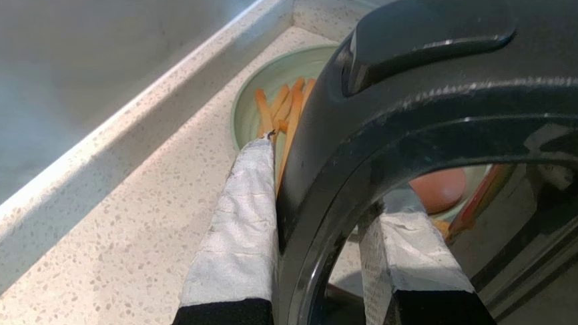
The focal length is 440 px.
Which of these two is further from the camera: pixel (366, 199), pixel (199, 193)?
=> pixel (199, 193)
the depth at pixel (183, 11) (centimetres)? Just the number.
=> 32.5
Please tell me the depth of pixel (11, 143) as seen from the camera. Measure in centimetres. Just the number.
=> 23.8
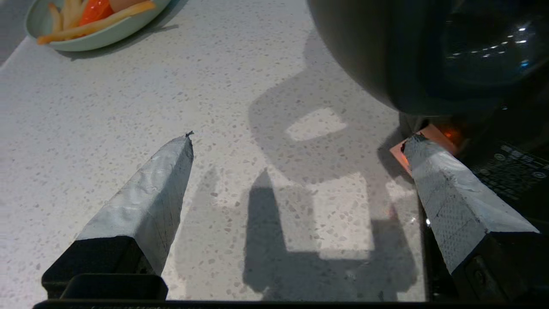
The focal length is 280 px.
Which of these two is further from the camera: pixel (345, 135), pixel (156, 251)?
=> pixel (345, 135)
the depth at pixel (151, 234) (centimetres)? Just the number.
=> 9.2
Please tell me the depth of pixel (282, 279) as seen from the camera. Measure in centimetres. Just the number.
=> 15.9
